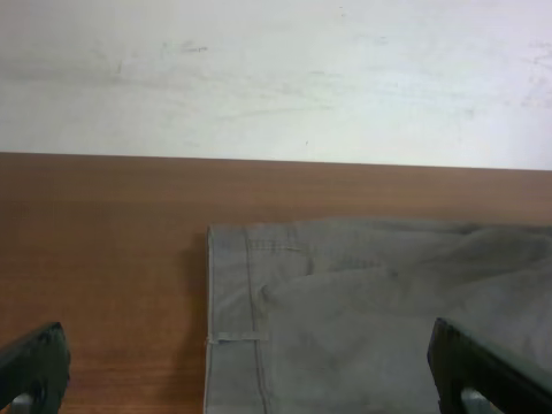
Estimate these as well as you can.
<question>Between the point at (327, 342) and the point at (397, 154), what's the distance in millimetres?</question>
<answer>About 430 mm apart.</answer>
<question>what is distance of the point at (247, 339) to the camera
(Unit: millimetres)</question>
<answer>Roughly 311 mm.</answer>
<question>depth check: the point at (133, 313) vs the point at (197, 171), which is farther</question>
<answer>The more distant is the point at (197, 171).</answer>
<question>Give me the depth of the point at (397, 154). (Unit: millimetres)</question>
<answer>658 mm or so.</answer>
